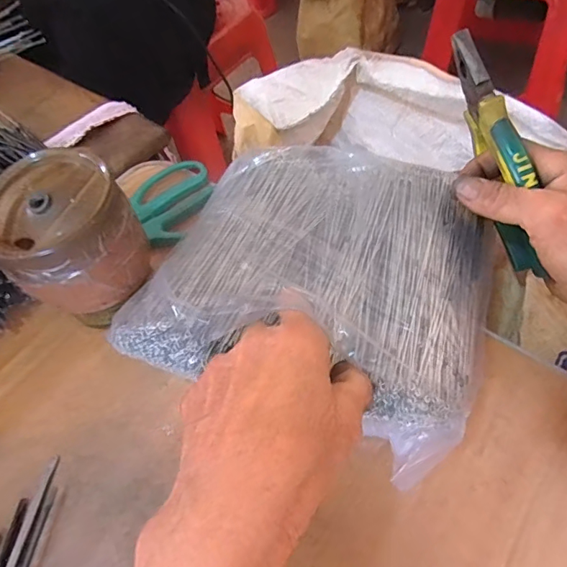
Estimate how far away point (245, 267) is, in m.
0.273
